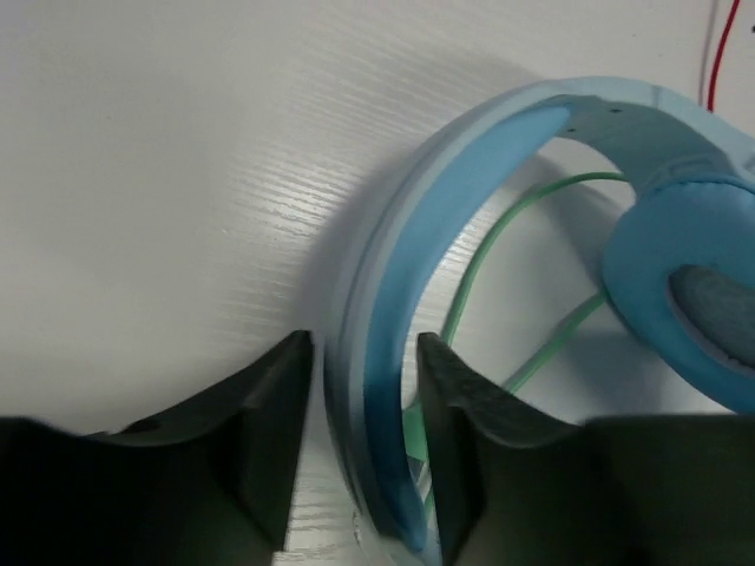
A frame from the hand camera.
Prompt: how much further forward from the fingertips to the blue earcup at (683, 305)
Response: 3cm more.

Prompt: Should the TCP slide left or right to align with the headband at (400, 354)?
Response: Should be right.

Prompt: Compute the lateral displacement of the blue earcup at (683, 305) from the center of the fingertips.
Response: 13cm right or so.

